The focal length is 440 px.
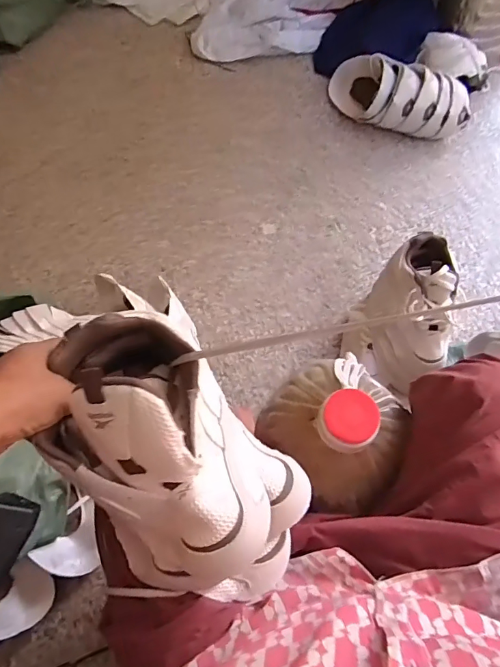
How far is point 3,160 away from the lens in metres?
1.18

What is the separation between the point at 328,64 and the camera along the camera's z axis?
49.86 inches

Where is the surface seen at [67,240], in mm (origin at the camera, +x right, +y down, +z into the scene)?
(-457, -233, 1097)

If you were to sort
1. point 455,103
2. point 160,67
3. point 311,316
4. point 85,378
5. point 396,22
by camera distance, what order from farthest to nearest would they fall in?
point 160,67 → point 396,22 → point 455,103 → point 311,316 → point 85,378

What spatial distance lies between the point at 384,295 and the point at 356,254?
23.0 centimetres

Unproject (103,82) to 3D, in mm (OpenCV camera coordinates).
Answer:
(-443, -759, 1324)

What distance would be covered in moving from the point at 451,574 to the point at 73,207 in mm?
1114

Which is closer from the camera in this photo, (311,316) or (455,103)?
(311,316)

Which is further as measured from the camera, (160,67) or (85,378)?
(160,67)

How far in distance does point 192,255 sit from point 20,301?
382mm

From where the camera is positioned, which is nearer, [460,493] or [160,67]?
[460,493]

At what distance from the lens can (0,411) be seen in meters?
0.28

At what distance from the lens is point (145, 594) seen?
1.254 ft

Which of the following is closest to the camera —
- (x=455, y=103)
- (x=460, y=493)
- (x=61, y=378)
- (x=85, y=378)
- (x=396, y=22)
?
(x=85, y=378)

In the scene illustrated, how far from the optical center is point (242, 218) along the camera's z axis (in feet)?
3.54

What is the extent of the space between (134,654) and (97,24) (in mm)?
1719

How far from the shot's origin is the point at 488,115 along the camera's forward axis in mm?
1197

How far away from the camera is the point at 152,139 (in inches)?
46.49

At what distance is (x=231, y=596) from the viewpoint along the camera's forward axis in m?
0.40

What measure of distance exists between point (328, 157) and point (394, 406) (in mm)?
816

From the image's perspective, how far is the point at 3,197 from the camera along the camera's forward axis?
45.27 inches

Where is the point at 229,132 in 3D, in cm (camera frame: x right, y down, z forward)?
(-5.4, -54.4, 118.5)

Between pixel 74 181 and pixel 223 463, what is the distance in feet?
3.40
